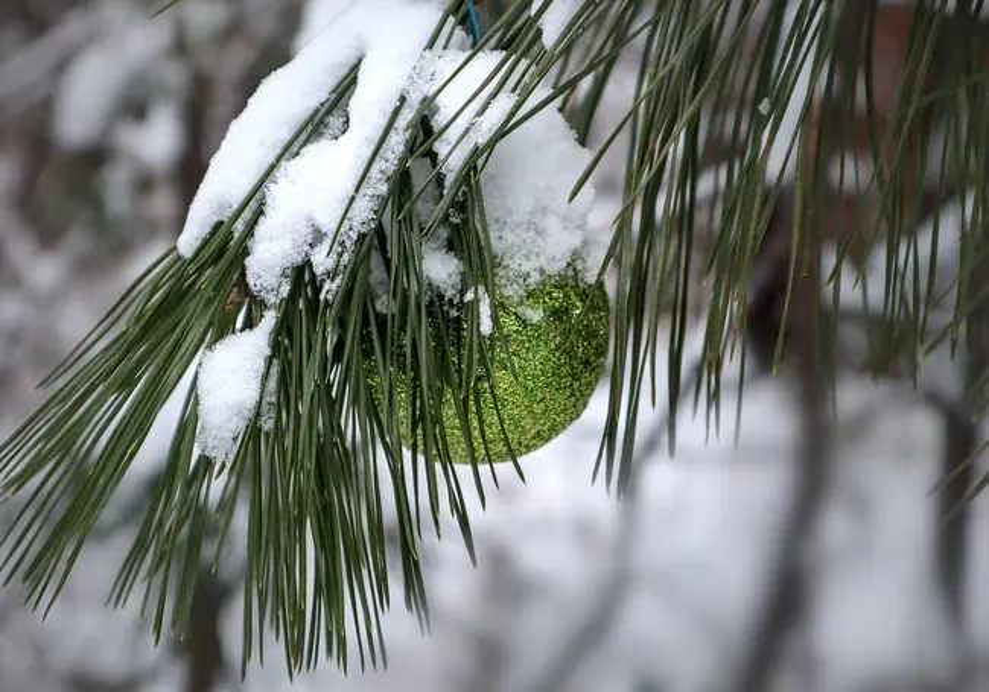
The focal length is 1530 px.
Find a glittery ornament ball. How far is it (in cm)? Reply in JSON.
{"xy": [539, 370], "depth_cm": 48.8}
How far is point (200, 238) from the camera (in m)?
0.46
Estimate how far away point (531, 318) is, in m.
0.47
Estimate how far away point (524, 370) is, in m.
0.49
